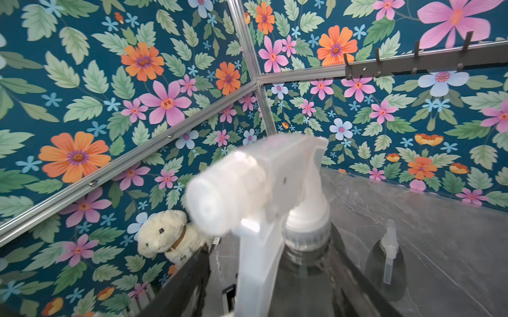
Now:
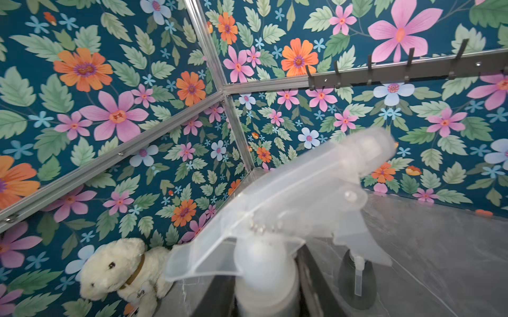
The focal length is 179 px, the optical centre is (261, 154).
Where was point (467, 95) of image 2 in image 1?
out of view
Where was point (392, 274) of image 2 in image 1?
[425, 272]
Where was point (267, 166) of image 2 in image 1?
hidden
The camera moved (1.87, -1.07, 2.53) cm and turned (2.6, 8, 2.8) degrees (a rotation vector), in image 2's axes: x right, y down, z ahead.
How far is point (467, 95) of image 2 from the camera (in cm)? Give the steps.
Same point in image 1: out of view, so can't triangulate
Depth by eye ≈ 39.6 cm
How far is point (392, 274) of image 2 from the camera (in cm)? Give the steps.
Same point in image 1: (425, 272)
Lens distortion: small, but non-square pixels can throw off triangulation
Depth by eye ≈ 43.3 cm
